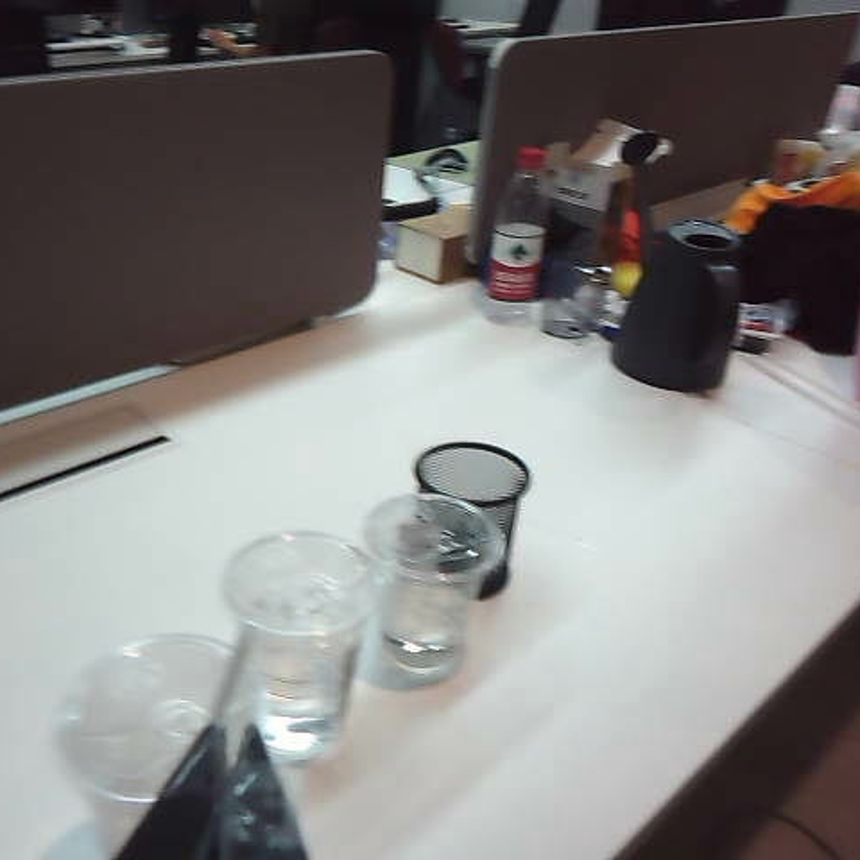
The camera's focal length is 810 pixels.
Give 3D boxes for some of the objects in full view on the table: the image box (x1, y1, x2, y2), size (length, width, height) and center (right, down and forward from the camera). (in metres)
1. clear plastic cup: [224, 532, 376, 761], [0.087, 0.078, 0.124], [-0.083, 0.145, 0.512] m

